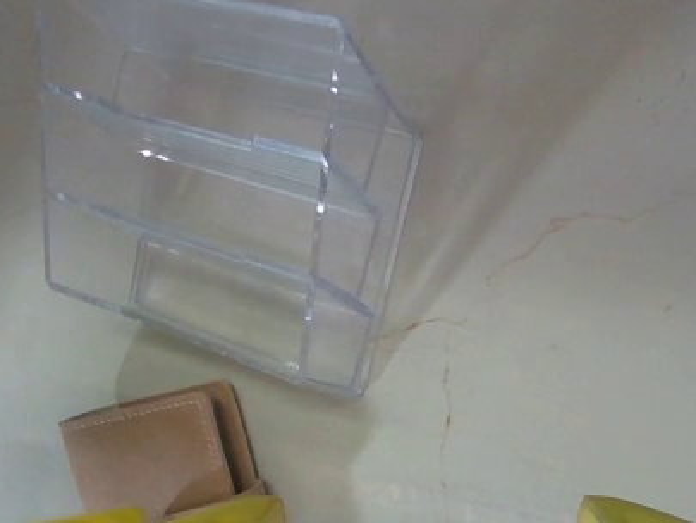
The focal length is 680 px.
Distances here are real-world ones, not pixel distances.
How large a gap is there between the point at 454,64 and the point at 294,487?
16.4 cm

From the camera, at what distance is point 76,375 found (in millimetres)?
301

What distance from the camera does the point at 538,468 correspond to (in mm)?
214

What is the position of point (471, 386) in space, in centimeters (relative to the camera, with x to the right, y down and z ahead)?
(4.2, 4.2, 22.2)

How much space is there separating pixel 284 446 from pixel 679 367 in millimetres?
144

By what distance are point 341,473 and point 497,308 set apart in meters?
0.087

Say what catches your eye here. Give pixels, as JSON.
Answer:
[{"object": "clear plastic box", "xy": [222, 221]}]

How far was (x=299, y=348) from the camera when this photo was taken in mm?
251

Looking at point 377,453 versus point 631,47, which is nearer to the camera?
point 631,47

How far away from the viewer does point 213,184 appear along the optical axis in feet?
0.860

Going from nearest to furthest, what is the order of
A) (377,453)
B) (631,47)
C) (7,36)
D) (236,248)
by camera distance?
(631,47), (377,453), (236,248), (7,36)

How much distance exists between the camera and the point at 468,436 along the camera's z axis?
0.735 feet

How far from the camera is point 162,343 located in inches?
10.98

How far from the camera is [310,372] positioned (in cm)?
25.0

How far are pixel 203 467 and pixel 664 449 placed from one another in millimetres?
161

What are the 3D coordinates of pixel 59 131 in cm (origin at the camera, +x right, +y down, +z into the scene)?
(-11.8, -5.3, 29.5)

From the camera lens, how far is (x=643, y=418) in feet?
0.650

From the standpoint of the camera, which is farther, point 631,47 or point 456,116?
point 456,116
